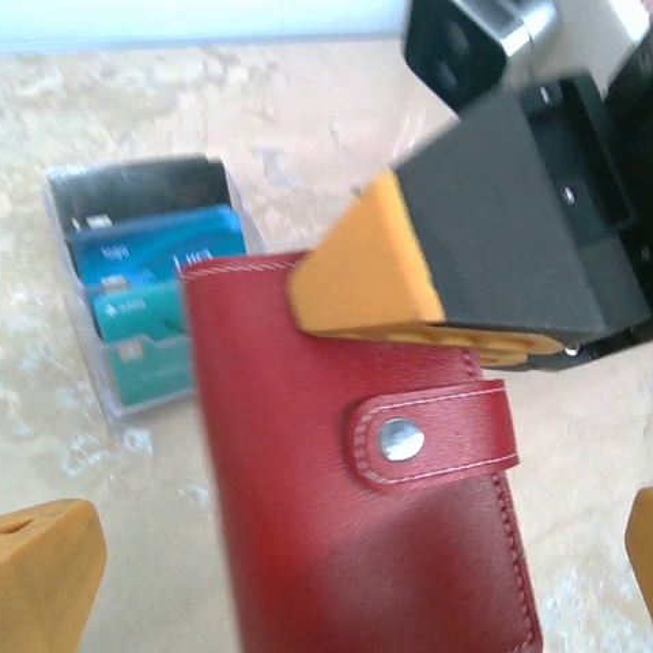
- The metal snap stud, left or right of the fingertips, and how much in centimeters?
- 0.9 centimeters right.
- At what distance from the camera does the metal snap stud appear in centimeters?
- 11.8 centimeters.
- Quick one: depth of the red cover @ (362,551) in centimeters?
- 11.4 centimeters.
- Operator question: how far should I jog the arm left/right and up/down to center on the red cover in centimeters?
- 0.1 centimeters right, then 2.3 centimeters down.
